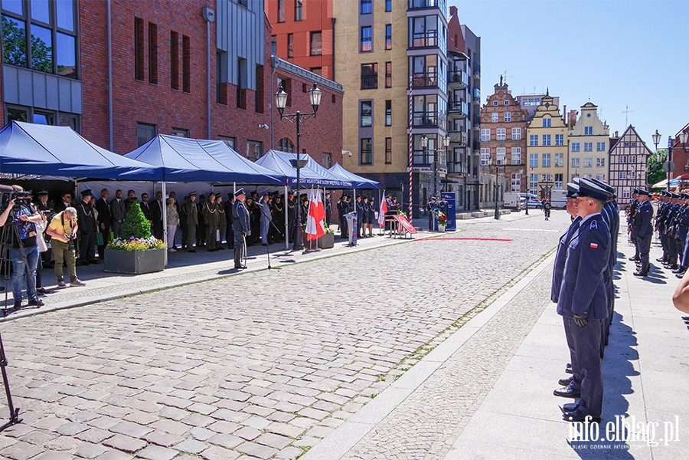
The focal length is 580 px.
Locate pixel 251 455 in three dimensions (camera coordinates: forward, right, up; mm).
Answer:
(3971, -642, -1556)

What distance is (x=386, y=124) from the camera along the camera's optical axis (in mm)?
47938

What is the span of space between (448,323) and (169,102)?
17.0 metres

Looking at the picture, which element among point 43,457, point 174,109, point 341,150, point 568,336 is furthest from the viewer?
point 341,150

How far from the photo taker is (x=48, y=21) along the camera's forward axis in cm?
1738

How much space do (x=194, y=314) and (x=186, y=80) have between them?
1660 cm

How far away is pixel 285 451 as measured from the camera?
404 centimetres

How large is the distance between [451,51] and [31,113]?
45398 mm

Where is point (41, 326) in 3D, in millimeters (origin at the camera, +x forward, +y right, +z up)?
(8039, -4232, -1343)

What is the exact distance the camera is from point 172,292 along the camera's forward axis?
1094 cm

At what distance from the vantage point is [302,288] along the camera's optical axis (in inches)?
445

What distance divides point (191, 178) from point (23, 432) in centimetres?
1148

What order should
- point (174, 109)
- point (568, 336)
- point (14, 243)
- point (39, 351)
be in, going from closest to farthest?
point (568, 336) < point (39, 351) < point (14, 243) < point (174, 109)

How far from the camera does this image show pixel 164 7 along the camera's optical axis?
70.8ft

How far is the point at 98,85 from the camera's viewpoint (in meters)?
18.9

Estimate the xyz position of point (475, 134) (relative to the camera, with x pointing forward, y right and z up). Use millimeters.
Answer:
(65938, 15052, 10927)

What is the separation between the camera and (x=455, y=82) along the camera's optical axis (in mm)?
55656

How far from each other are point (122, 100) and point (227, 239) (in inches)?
233

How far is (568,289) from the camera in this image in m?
4.50

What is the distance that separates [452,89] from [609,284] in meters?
53.4

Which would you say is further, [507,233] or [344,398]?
[507,233]

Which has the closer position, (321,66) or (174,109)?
(174,109)

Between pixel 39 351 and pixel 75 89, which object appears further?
pixel 75 89
